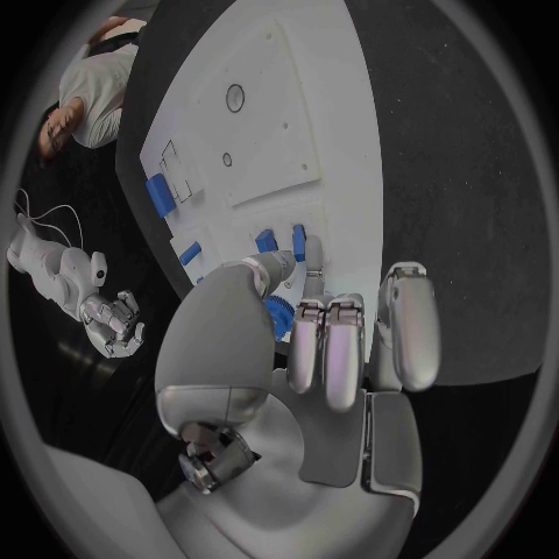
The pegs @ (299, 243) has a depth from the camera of 6 inches.
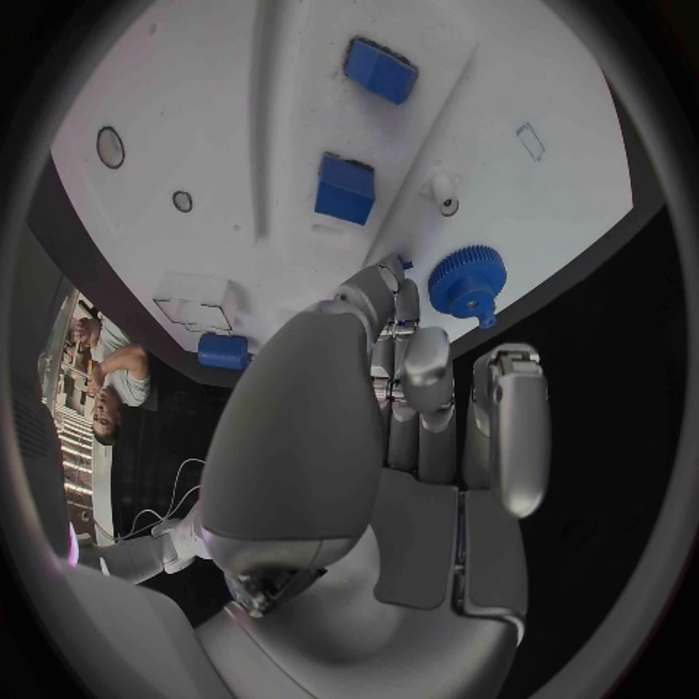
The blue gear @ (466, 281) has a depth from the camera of 5 inches.
